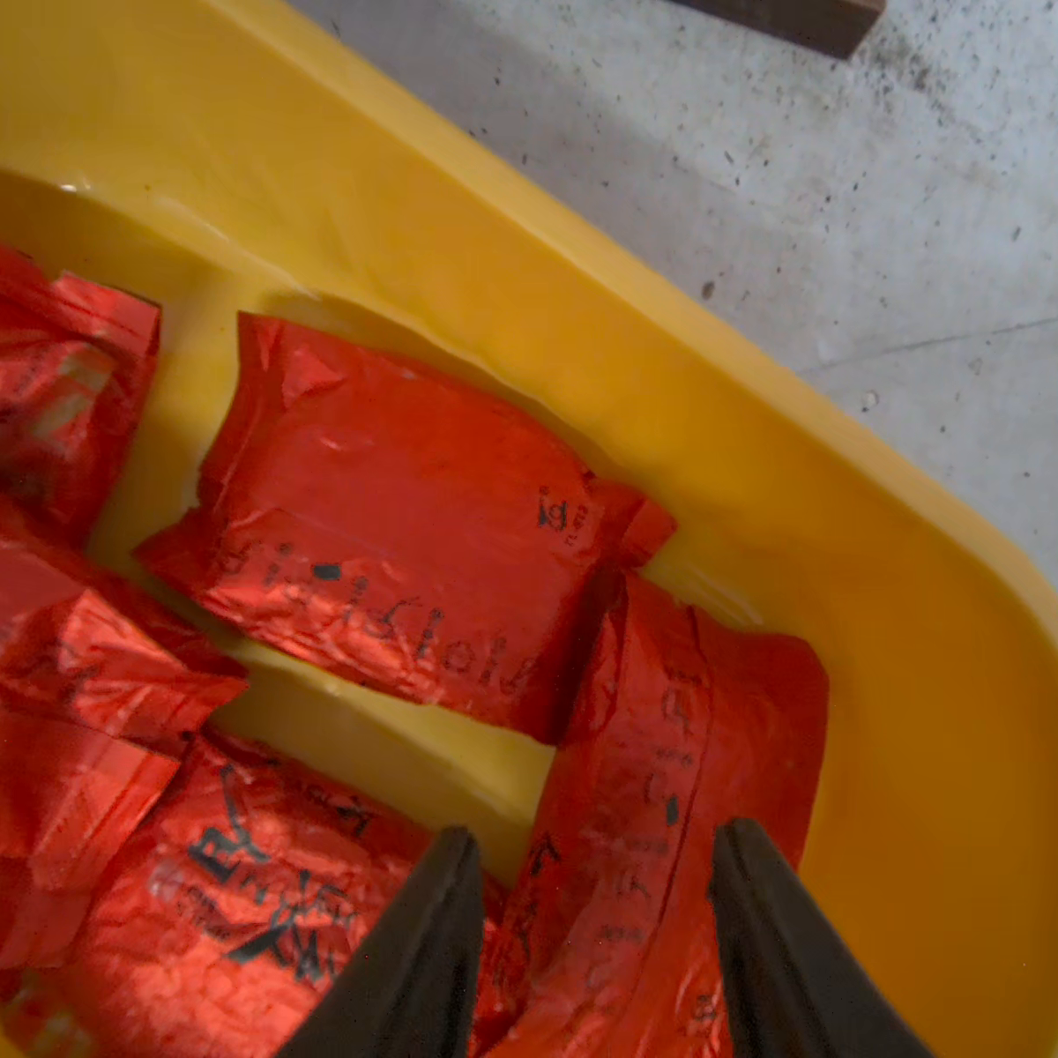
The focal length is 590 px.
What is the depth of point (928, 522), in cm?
8.4
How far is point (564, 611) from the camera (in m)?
0.118
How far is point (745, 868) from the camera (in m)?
0.084
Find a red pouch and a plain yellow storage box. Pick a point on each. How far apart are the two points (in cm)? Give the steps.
Red pouch: at (402, 534), depth ≈ 11.2 cm
Plain yellow storage box: at (178, 145), depth ≈ 10.4 cm
Difference across the image ≈ 7.4 cm
Depth difference = 11.2 - 10.4 = 0.8 cm
Straight-line distance = sqrt(difference across the image^2 + depth difference^2) = sqrt(7.4^2 + 0.8^2) = 7.4 cm
